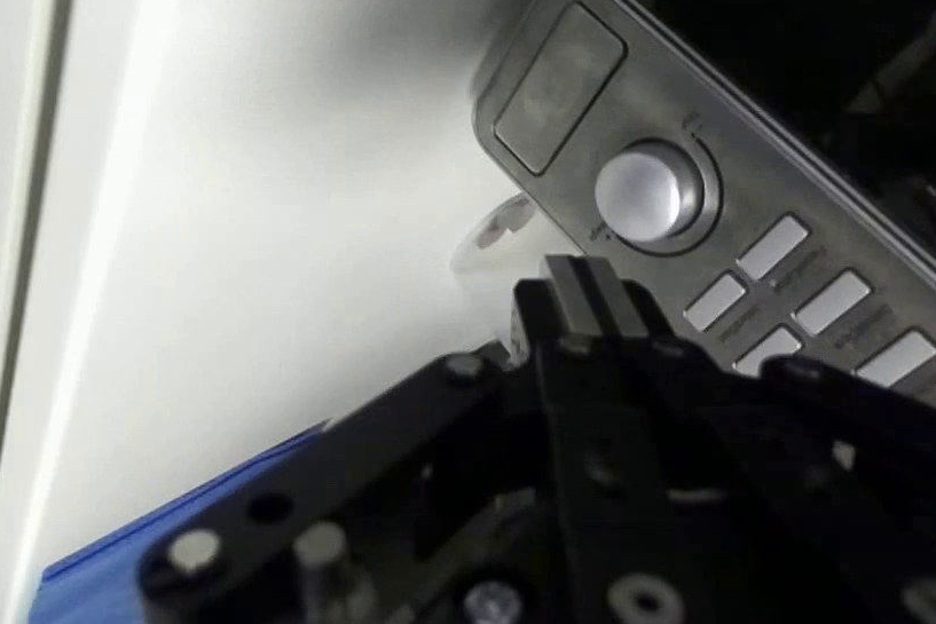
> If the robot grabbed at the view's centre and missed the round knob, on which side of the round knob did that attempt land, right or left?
left
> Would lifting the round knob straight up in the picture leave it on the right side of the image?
yes
